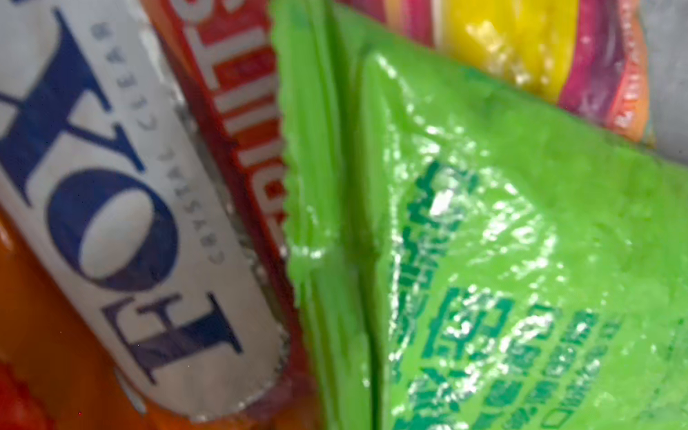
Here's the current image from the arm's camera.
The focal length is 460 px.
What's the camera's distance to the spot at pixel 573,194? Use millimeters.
88 millimeters
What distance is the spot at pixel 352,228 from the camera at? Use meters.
0.071 meters
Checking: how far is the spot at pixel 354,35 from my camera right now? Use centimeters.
6.7 centimeters
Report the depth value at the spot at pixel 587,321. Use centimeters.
9.8 centimeters
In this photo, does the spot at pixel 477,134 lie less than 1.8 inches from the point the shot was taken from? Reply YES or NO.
NO
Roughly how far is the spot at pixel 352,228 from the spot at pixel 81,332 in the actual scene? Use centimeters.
5.6 centimeters
